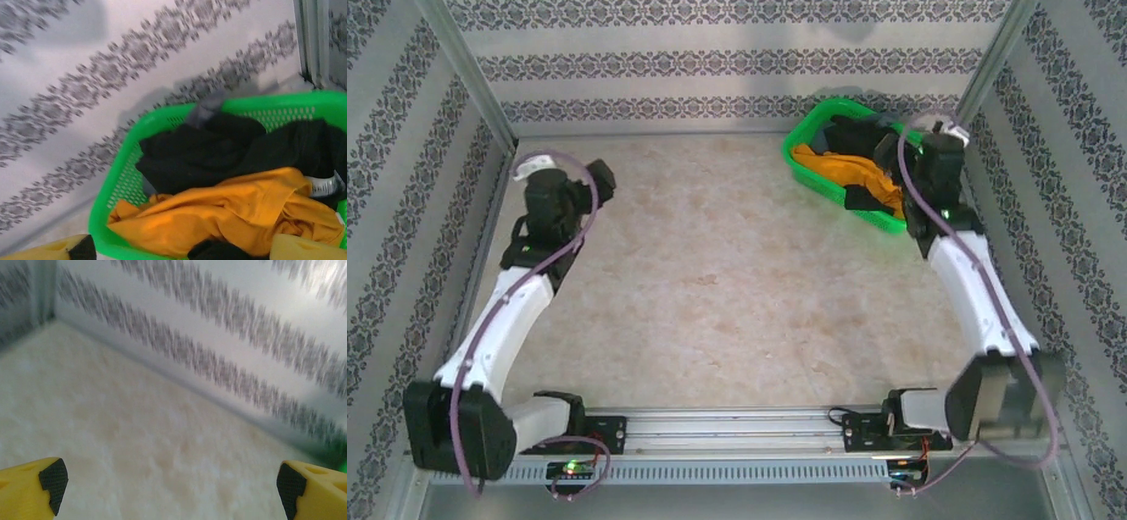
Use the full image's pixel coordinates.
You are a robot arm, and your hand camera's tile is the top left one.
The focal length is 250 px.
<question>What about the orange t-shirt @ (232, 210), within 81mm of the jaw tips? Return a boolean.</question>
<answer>False</answer>
